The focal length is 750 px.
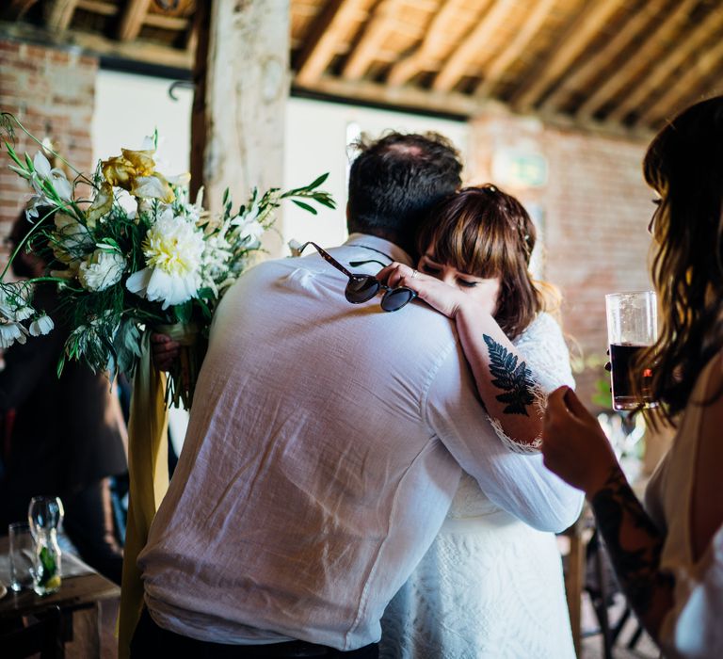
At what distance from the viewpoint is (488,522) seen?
4.54 ft

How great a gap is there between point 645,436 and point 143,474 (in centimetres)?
368

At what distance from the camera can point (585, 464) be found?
937 mm

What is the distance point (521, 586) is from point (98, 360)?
0.98 m

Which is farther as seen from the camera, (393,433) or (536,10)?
(536,10)

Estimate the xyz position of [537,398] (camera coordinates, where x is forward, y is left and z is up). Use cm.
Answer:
(119, -28, -11)

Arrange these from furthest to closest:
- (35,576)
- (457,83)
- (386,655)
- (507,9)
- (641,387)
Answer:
(457,83) → (507,9) → (35,576) → (386,655) → (641,387)

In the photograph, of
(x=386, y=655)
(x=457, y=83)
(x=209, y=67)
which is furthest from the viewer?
(x=457, y=83)

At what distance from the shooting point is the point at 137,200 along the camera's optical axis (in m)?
1.51

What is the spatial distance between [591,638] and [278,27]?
365cm

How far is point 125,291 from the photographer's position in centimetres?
159

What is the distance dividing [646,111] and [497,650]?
7.06 meters

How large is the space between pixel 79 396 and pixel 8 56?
2774mm

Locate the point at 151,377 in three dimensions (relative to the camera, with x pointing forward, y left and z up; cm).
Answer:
(172, 48, -11)

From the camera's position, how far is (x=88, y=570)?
218cm

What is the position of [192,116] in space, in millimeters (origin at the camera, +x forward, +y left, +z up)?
(2459, 556, 702)

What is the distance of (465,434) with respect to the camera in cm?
114

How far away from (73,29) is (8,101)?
66 centimetres

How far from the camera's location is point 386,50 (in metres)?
5.80

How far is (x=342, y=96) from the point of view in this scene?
5.87 metres

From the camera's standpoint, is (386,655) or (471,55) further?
(471,55)

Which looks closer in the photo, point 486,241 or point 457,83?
point 486,241

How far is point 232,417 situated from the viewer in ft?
4.11
